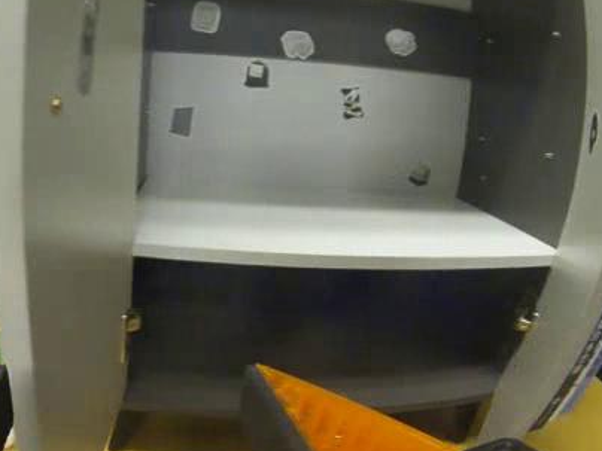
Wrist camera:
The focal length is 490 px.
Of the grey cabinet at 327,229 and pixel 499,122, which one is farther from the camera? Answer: I think pixel 499,122.
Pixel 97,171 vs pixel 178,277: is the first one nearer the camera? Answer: yes
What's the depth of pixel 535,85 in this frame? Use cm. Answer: Estimated at 51.6 centimetres.
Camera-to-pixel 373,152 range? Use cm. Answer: It's 68.8 centimetres away.
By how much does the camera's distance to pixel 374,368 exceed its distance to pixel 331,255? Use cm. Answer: Estimated 12.7 centimetres.
